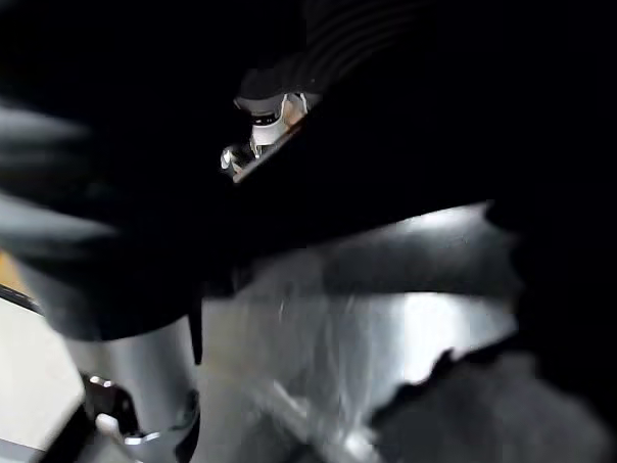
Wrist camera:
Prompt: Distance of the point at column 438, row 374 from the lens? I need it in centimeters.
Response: 6.3 centimeters

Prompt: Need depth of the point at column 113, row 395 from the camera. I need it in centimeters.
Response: 5.2 centimeters

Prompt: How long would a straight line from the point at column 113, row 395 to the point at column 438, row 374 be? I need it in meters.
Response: 0.063 meters

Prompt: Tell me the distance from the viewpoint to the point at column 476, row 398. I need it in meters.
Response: 0.057 meters

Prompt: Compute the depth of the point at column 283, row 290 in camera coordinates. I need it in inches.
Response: 3.8 inches

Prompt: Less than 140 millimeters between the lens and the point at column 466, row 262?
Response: yep

